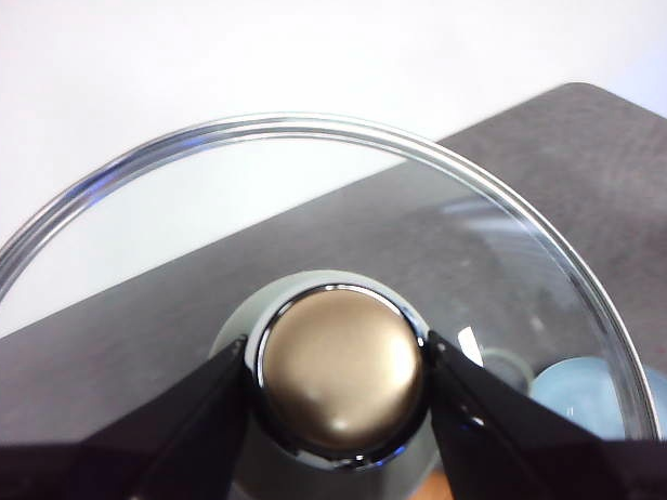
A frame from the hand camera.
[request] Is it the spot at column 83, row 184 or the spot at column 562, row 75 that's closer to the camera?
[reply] The spot at column 83, row 184.
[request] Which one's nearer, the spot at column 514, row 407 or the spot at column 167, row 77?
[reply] The spot at column 514, row 407.
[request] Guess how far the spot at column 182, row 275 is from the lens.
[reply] 795 millimeters.
